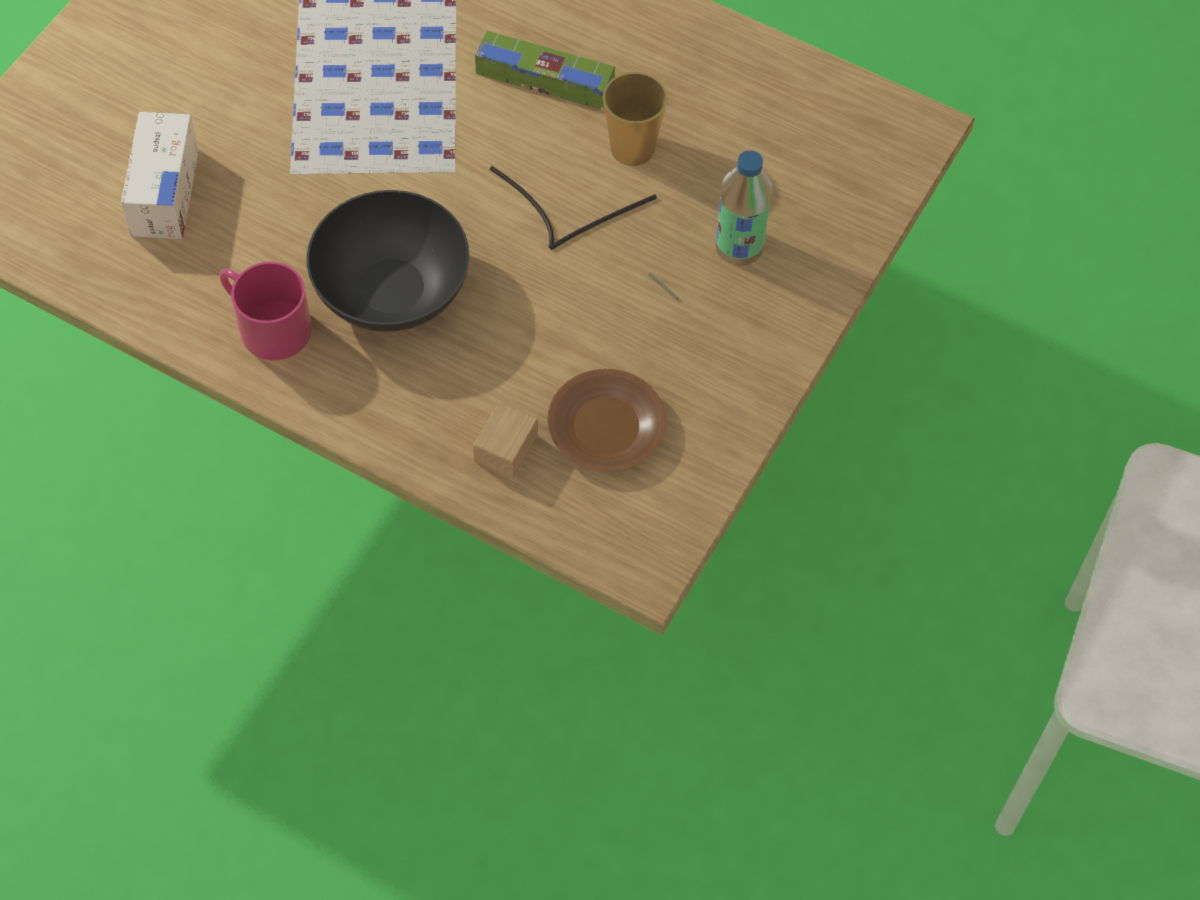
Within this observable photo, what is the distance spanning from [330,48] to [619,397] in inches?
25.84

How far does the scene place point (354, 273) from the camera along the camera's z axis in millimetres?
2667

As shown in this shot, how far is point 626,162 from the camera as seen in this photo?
9.044 feet

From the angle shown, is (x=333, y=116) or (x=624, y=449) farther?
(x=333, y=116)

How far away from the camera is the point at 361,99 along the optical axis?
280.7cm

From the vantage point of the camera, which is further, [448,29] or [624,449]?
[448,29]

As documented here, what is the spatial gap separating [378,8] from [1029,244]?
4.130 ft

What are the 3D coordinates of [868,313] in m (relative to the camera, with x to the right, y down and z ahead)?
(0.438, -0.223, 3.517)

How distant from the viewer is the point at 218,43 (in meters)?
2.85

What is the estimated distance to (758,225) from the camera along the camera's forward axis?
2.62 m

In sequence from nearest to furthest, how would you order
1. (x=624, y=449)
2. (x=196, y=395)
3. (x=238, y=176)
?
(x=624, y=449) → (x=238, y=176) → (x=196, y=395)

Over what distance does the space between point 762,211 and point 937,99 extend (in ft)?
4.07

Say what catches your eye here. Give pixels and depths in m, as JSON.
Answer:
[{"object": "mug", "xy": [270, 309], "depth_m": 2.642}, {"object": "bowl", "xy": [388, 260], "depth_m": 2.680}]

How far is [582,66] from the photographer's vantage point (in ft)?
9.15

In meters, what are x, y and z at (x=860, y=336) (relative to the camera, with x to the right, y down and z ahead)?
(0.423, -0.184, 3.495)

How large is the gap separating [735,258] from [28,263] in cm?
87.8

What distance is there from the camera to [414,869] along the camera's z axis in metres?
3.04

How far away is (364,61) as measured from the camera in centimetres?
283.8
